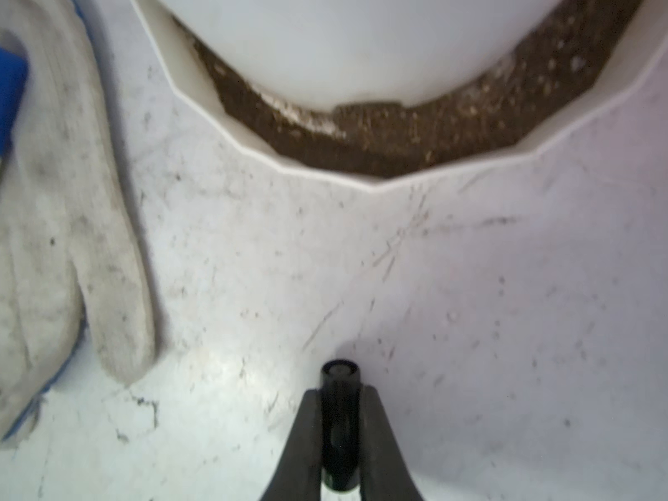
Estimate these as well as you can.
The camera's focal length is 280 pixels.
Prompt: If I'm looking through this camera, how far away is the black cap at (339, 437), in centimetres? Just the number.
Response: 8.1

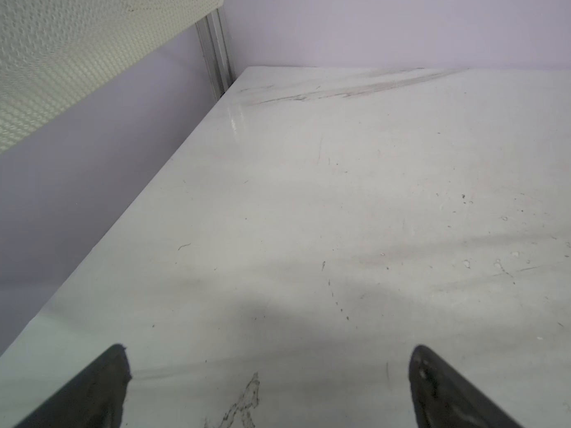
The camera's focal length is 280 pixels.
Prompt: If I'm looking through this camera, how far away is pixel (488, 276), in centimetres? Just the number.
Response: 19.1

